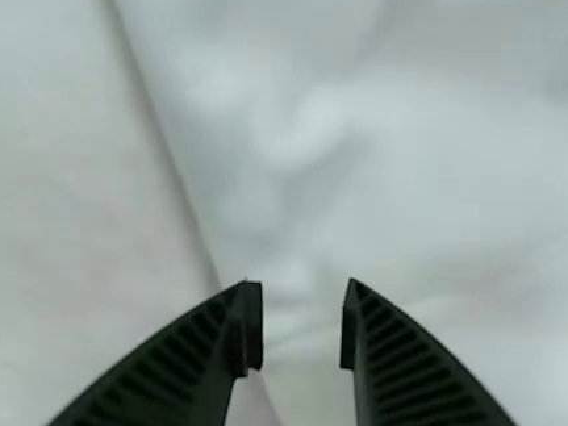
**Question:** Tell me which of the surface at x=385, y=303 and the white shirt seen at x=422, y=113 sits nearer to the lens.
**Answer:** Out of the surface at x=385, y=303 and the white shirt seen at x=422, y=113, closest to the camera is the surface at x=385, y=303.

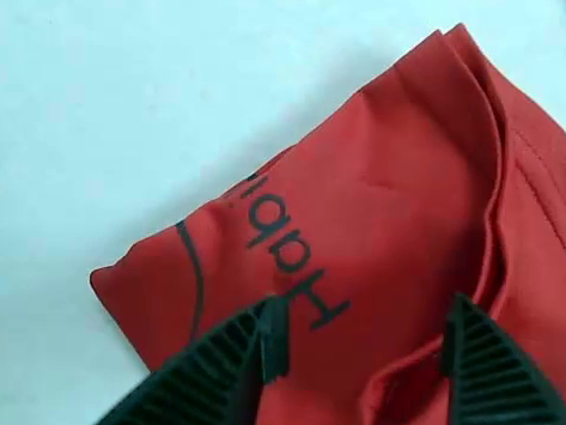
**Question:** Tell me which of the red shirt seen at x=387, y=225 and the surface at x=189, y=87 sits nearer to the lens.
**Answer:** Out of the red shirt seen at x=387, y=225 and the surface at x=189, y=87, closest to the camera is the red shirt seen at x=387, y=225.

